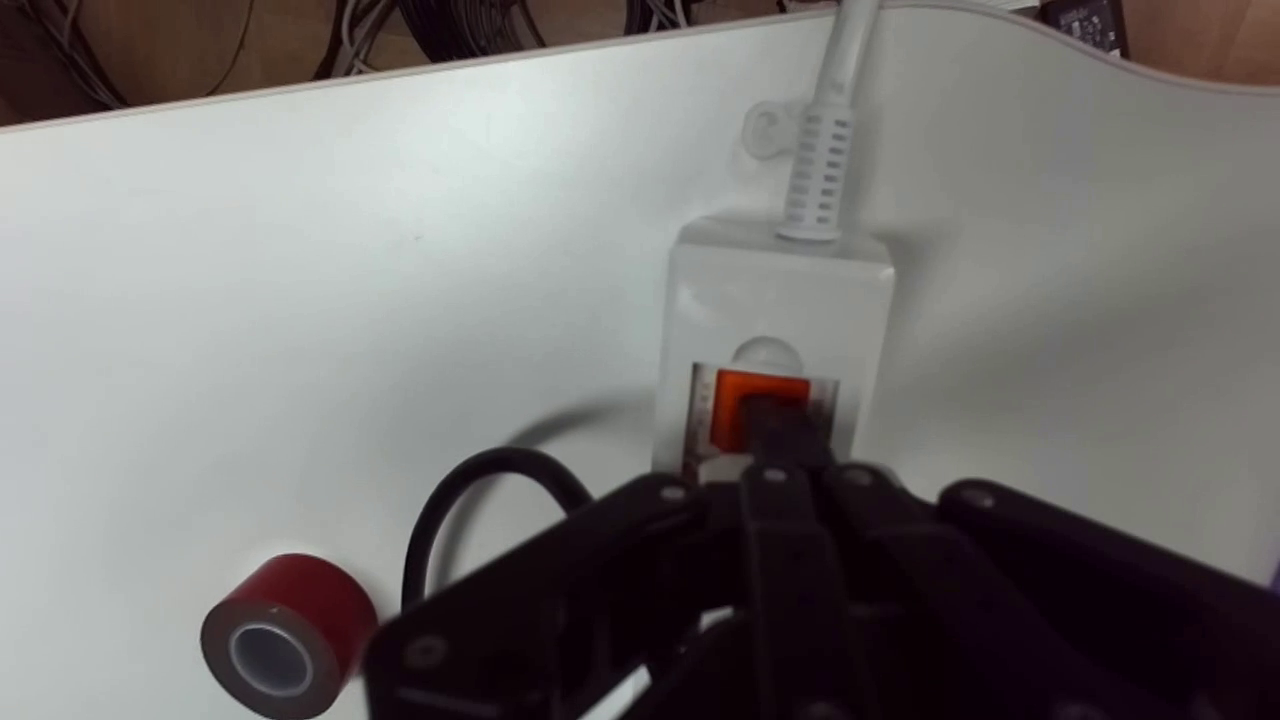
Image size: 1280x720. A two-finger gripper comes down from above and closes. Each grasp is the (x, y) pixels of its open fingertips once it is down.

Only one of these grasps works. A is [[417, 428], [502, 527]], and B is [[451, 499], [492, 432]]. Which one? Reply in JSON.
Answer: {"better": "A", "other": "too_narrow"}

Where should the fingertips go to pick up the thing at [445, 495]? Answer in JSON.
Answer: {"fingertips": [[421, 448], [491, 514]]}

